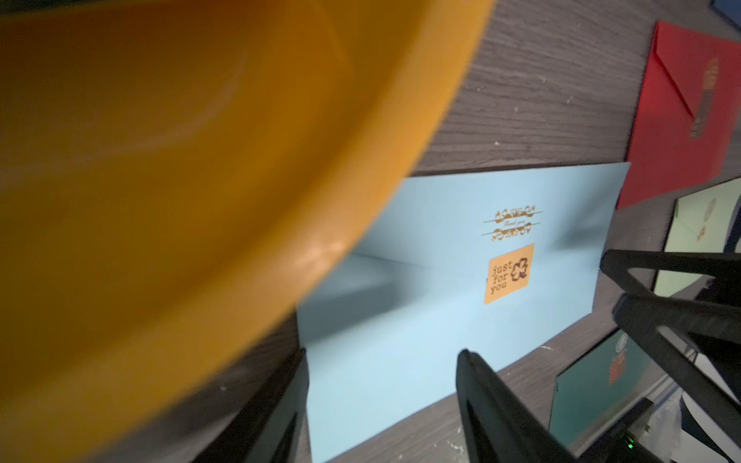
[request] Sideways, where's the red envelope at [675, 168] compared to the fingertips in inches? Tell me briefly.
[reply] About 9.6 inches to the right.
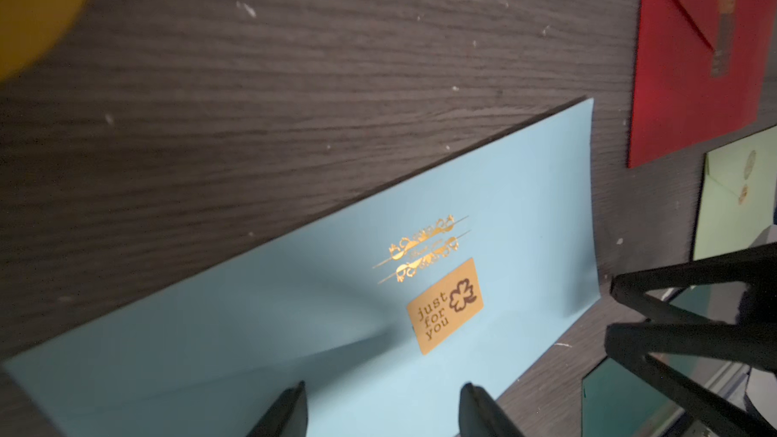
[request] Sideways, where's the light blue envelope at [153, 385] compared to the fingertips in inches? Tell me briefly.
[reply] About 2.3 inches to the left.
